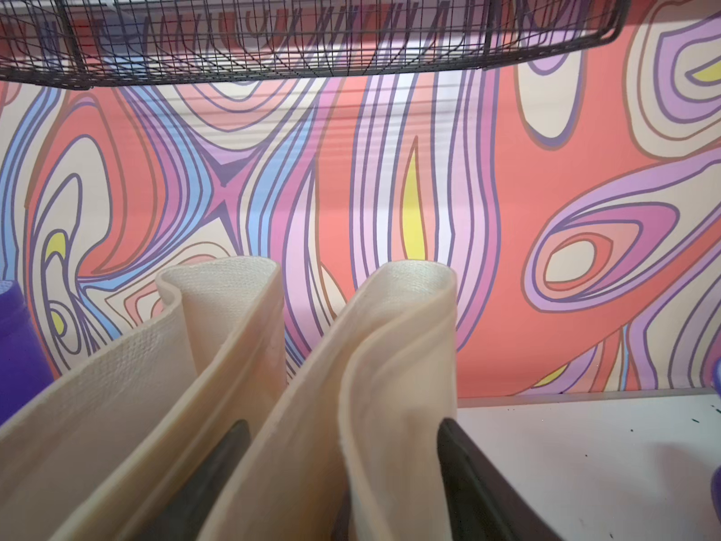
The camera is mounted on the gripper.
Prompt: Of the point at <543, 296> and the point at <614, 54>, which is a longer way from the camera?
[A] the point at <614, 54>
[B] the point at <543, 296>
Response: [B]

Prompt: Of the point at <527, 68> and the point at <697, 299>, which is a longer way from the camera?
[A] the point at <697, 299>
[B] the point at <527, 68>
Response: [A]

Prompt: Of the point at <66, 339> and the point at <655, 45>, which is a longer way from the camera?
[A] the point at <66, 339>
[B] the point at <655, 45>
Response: [A]

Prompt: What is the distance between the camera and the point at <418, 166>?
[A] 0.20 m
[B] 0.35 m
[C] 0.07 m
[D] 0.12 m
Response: [B]

